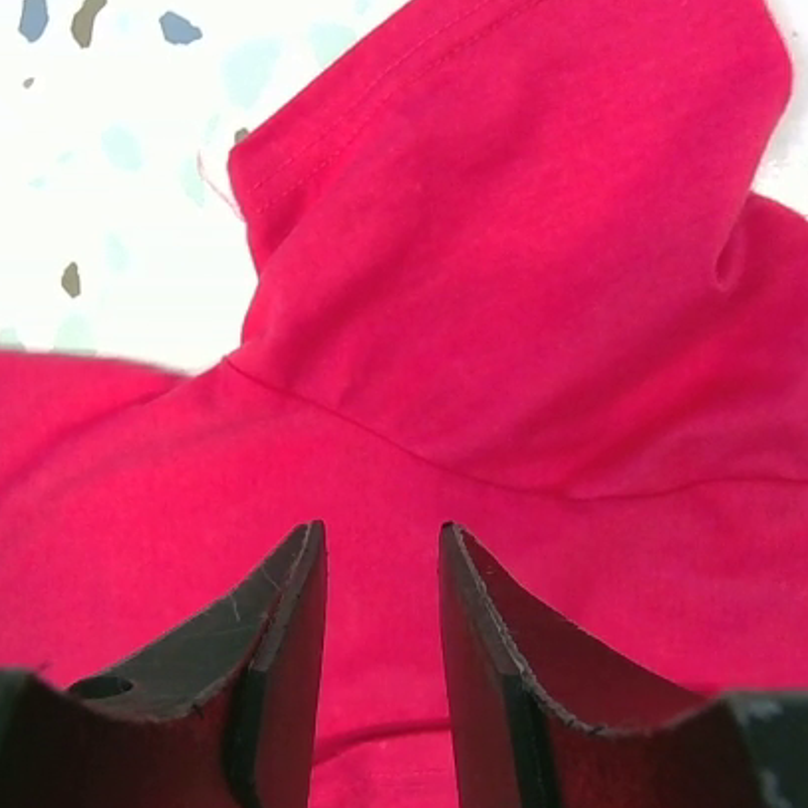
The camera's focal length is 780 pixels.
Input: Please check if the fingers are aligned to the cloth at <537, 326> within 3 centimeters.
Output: no
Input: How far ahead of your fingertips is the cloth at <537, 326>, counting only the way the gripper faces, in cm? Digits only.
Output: 9.0
